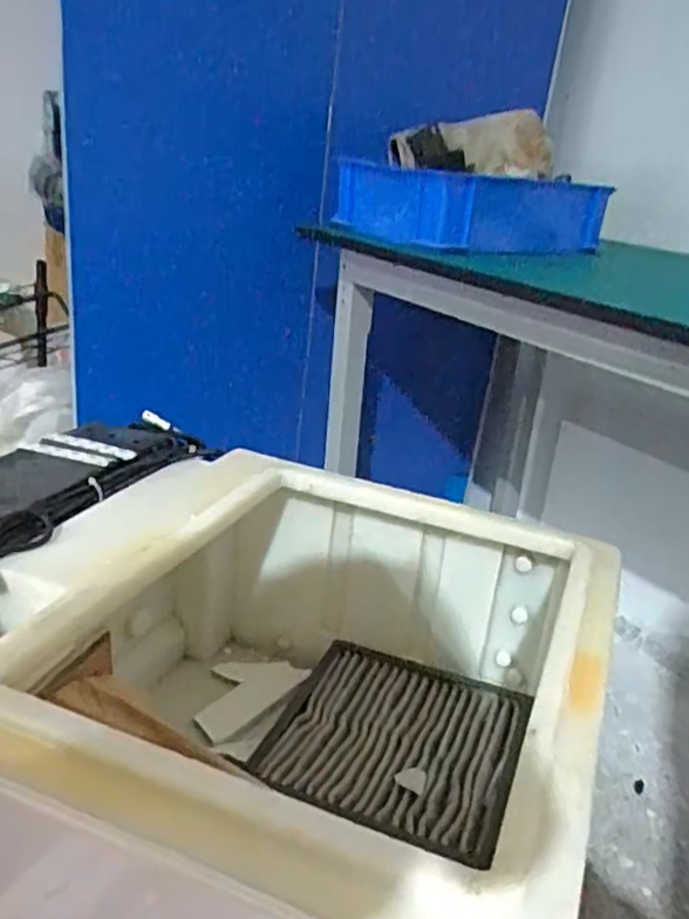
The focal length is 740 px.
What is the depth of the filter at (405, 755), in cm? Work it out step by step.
Endpoints: (243, 763), (496, 847)
Physical span: about 21.3 cm
Span in the image = sqrt((496 - 243)^2 + (847 - 763)^2) = 267 px
Distance from the camera = focal length * physical span / span in the image = 740 * 21.3 / 267 = 59.0 cm
